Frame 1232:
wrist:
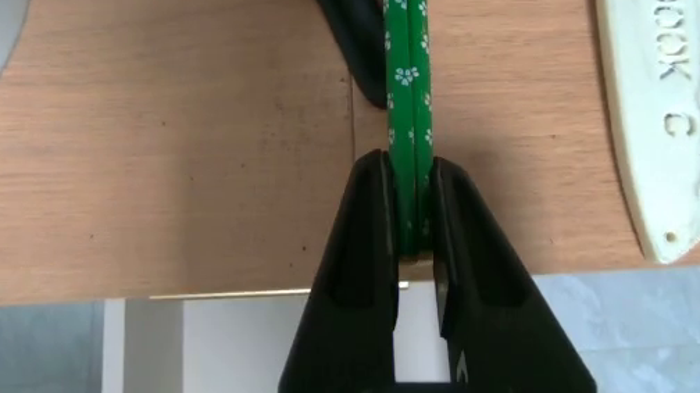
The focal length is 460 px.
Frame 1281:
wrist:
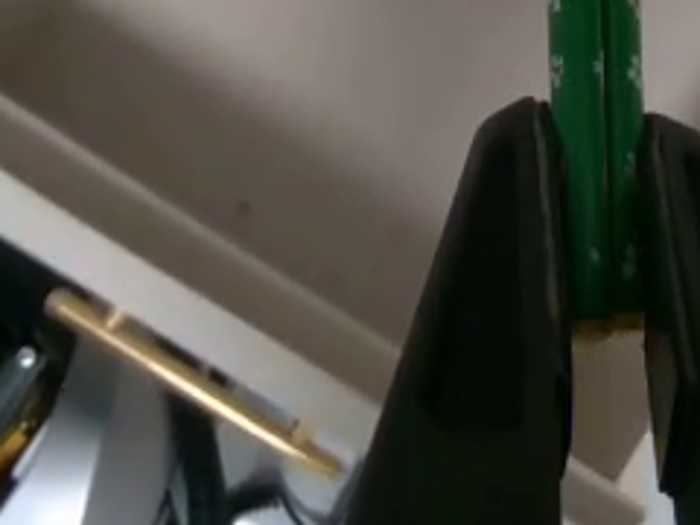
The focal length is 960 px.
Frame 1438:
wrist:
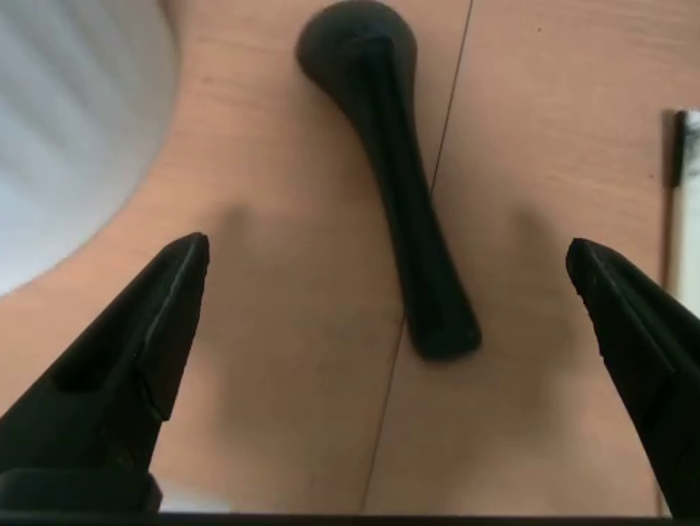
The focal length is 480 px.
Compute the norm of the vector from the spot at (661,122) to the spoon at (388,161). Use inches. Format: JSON {"result_in": 4.6}
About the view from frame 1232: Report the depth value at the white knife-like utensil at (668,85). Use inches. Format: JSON {"result_in": 5.9}
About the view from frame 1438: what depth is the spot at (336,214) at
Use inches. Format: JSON {"result_in": 7.5}
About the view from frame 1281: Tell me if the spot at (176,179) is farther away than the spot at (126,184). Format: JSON {"result": true}
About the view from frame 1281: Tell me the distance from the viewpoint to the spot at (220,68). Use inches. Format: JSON {"result_in": 20.0}
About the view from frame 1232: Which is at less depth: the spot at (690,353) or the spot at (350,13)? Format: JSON {"result": "spot at (350,13)"}
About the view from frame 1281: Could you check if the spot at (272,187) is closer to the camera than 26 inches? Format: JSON {"result": true}
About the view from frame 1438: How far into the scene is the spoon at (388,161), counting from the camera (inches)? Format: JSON {"result_in": 7.1}
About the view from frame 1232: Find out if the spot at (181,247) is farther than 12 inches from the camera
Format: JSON {"result": false}
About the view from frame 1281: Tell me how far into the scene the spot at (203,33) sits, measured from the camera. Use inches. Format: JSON {"result_in": 19.9}
